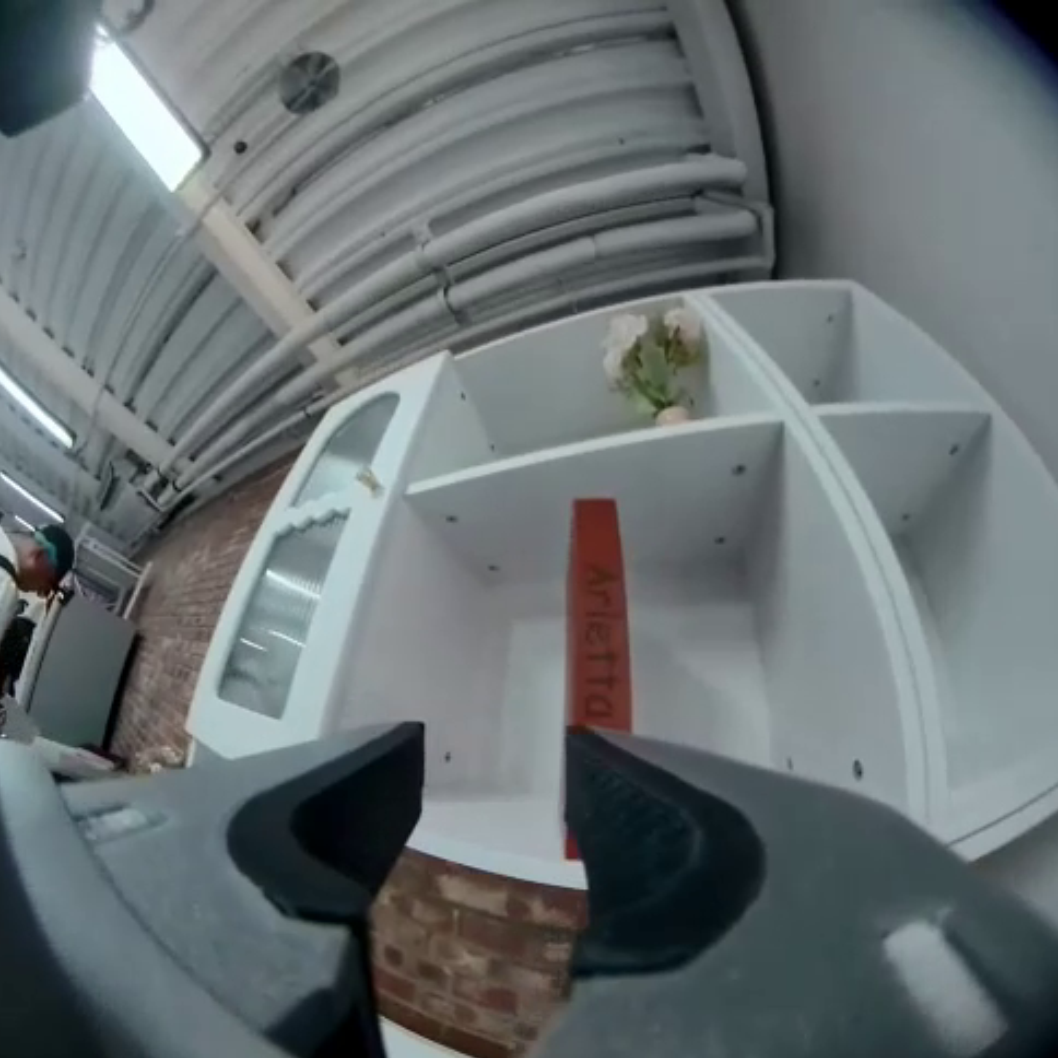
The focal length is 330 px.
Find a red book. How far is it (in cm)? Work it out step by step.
Location: (595, 624)
Endpoints: (567, 615), (628, 615)
Size in the image = 628 - 567 = 61 px
Real size ≈ 4.4 cm
Depth = focal length * real size / size in the image = 330 * 4.4 / 61 = 23.8 cm
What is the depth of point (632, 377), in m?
0.434
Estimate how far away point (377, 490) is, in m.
0.382
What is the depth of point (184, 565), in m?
1.702
